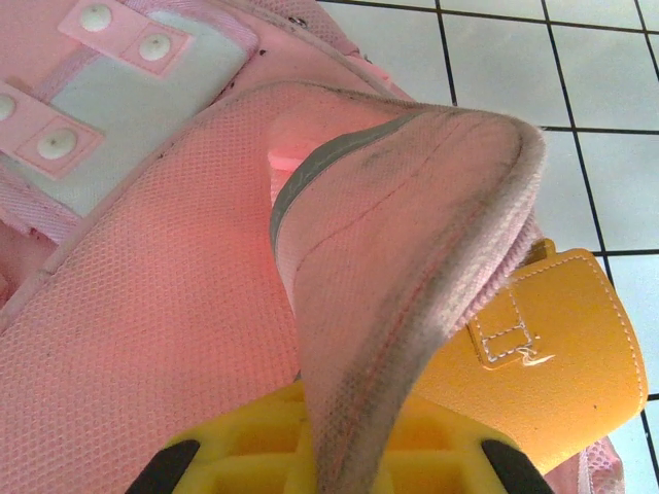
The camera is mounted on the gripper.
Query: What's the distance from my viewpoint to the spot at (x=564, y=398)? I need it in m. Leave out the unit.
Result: 0.128
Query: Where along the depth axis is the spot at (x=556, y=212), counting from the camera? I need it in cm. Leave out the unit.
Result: 29.4
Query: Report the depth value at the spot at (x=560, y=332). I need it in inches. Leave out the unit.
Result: 5.2
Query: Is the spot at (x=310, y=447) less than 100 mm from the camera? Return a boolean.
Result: true
